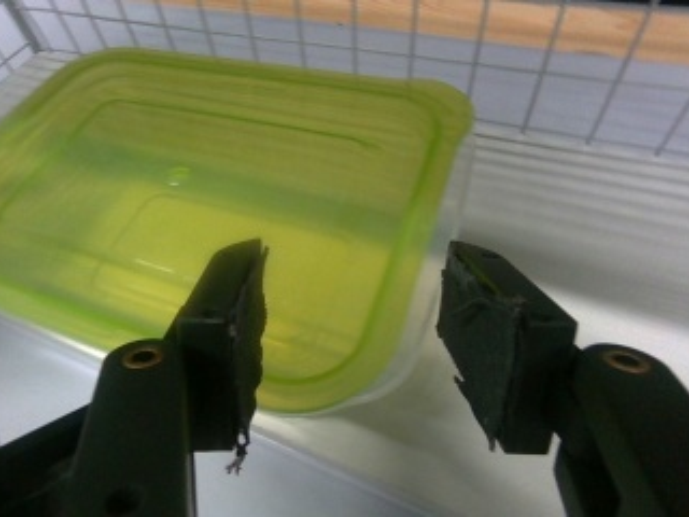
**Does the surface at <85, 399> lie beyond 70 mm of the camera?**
Yes.

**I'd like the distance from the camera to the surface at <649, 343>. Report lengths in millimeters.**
The camera is 150 mm from the surface at <649, 343>.

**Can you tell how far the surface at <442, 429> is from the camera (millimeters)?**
137 mm.

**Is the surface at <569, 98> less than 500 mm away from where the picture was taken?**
Yes.

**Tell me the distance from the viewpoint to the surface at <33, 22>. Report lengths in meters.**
Somewhere near 0.266 m.

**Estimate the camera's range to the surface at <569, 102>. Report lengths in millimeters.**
It's roughly 203 mm from the lens.

